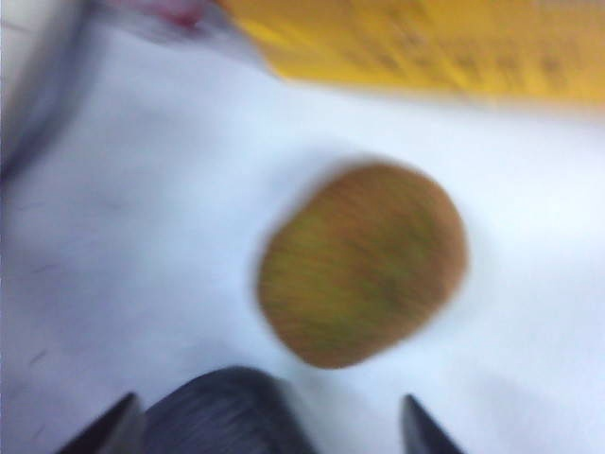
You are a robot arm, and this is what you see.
If the image is split into two equal columns numbered 0 and 1 from the left, which holds the bag at (x=426, y=47), column 1 or column 0?
Answer: column 1
Placing a thin print of this photo face down on a lightbox and looking down through the paper, which side would the bag at (x=426, y=47) appear on: right or left?
Answer: left
